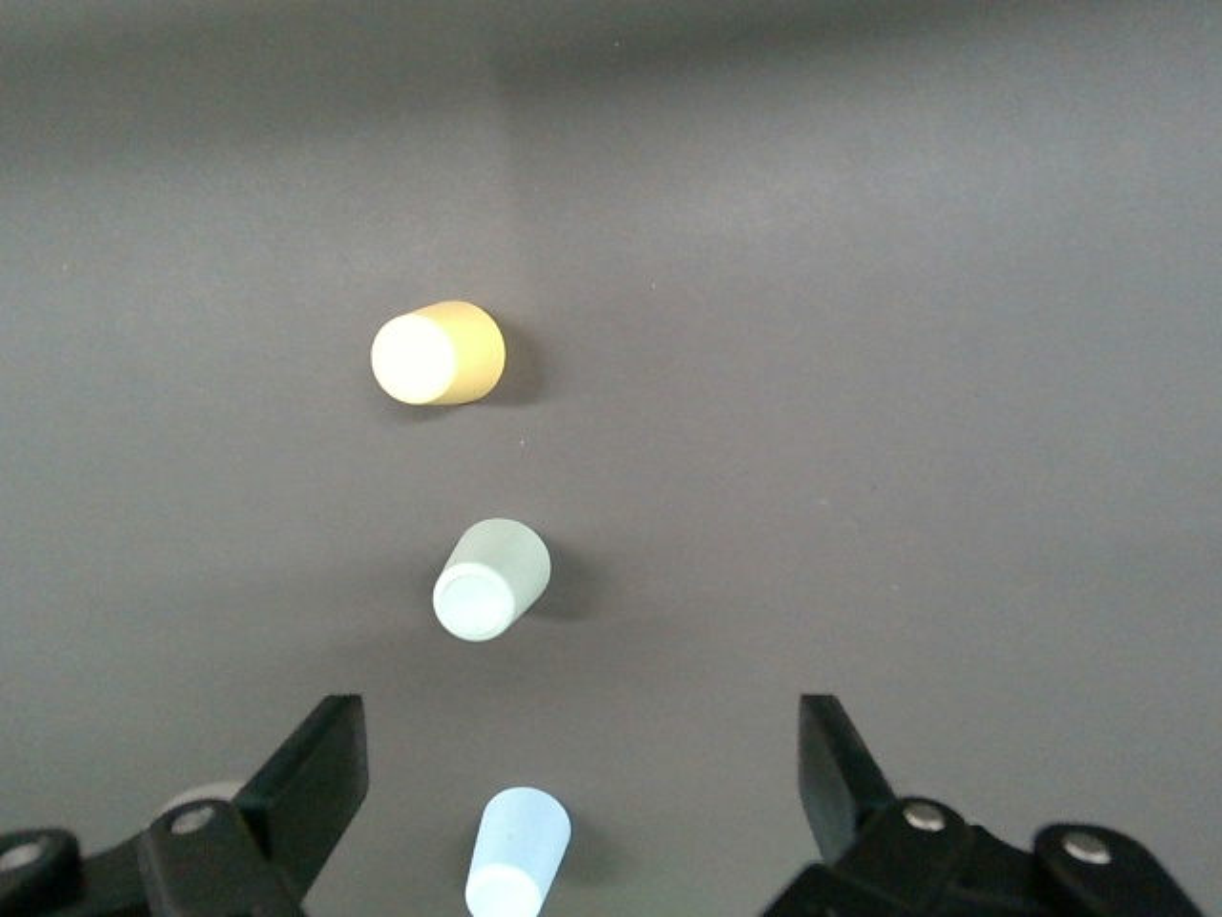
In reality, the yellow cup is 0.066 m wide.
